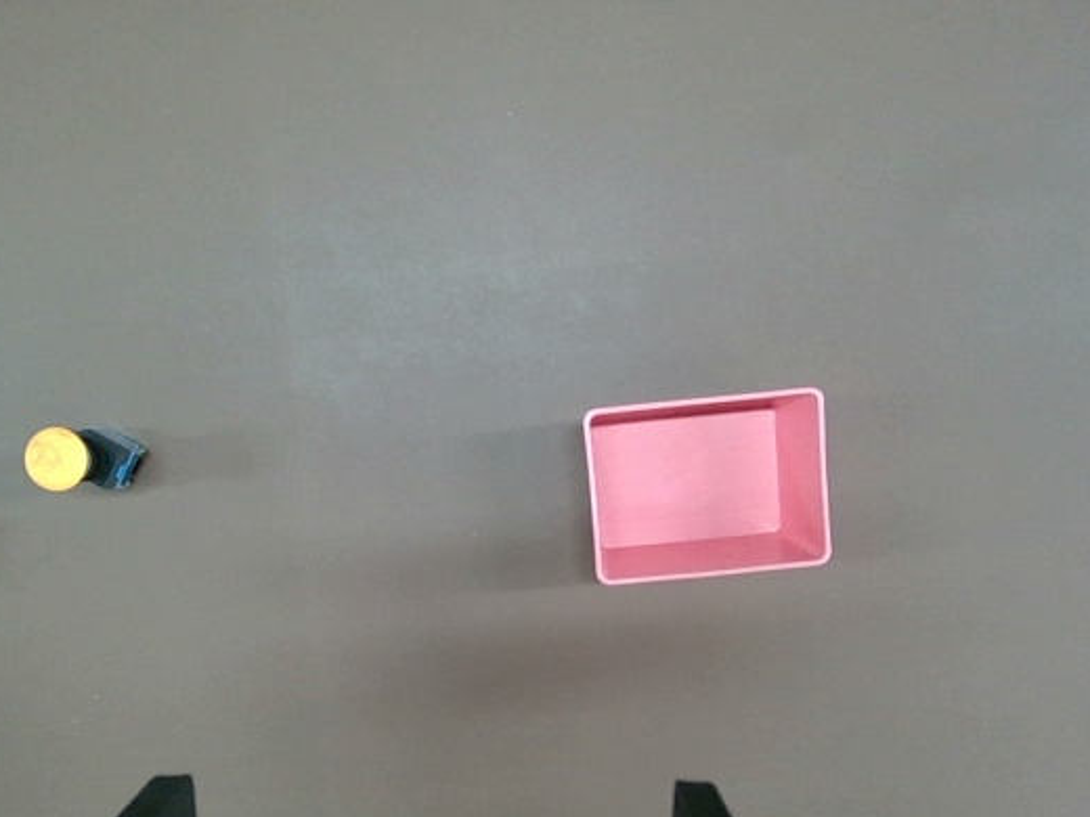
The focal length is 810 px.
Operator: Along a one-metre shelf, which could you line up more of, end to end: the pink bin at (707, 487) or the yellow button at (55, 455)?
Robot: the yellow button
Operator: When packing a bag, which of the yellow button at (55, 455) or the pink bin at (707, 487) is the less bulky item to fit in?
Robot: the yellow button
